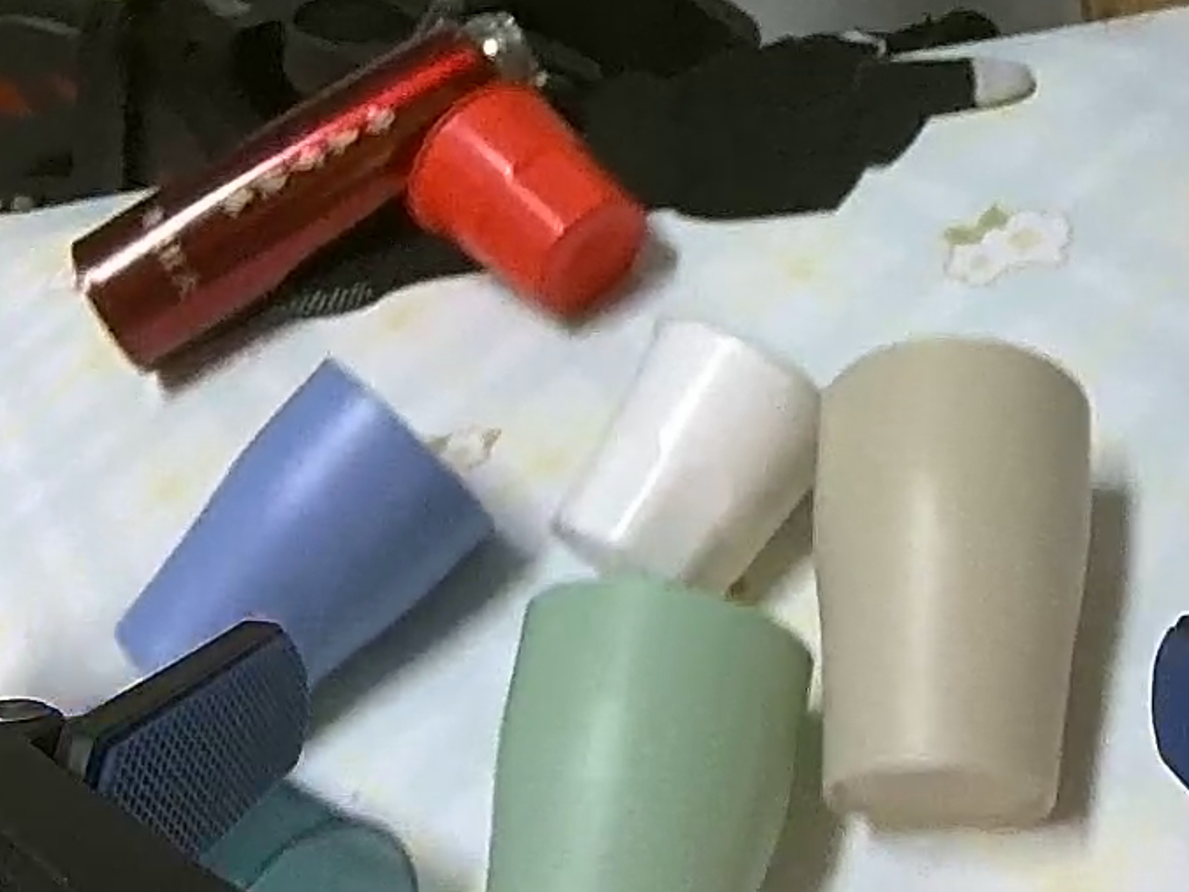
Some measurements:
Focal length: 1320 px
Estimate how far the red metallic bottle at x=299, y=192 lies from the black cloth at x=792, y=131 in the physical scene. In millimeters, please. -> Just about 196mm.
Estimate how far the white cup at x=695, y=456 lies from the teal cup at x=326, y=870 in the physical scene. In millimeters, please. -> Just about 148mm.
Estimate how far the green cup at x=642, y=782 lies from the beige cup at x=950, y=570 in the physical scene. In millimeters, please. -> Just about 85mm.
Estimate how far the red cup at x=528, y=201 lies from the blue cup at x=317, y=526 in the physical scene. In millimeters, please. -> Just about 148mm.
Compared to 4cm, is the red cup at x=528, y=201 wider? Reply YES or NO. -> YES
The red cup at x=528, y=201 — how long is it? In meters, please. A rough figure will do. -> It measures roughly 0.09m.
